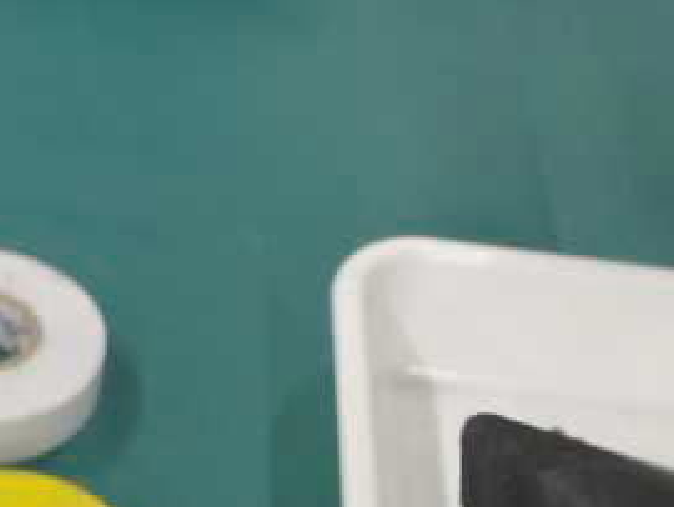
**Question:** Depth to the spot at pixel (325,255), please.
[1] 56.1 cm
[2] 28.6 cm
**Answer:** 1

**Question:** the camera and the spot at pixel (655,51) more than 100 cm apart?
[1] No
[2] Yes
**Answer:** 1

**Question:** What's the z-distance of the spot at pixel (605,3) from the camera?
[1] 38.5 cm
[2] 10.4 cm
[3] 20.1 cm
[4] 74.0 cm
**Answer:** 4

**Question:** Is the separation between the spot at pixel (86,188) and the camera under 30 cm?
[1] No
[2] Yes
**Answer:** 1

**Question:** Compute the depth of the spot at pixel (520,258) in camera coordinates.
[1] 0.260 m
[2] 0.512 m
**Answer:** 2

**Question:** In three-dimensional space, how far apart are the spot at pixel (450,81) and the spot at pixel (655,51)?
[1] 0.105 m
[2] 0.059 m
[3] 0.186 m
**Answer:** 1

